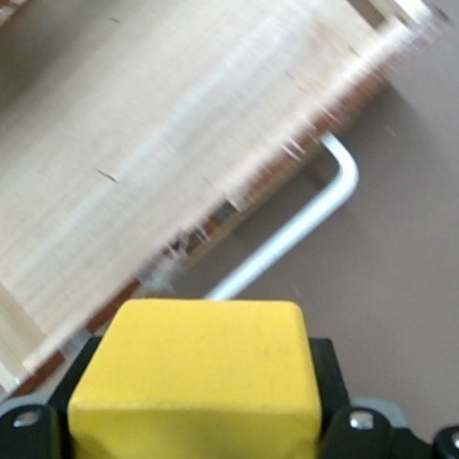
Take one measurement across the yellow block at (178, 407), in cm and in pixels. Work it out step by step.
True size: about 4.7 cm
Endpoints: (69, 407), (319, 407)
Size in the image = 319 - 69 = 250 px
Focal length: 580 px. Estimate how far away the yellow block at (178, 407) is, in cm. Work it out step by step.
Distance from the camera = focal length * true size / size in the image = 580 * 4.7 / 250 = 10.9 cm
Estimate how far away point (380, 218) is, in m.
0.466
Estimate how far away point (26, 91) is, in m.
0.381
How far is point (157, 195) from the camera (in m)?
0.372
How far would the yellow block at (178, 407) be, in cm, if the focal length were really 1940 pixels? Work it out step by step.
Distance from the camera = focal length * true size / size in the image = 1940 * 4.7 / 250 = 36.5 cm
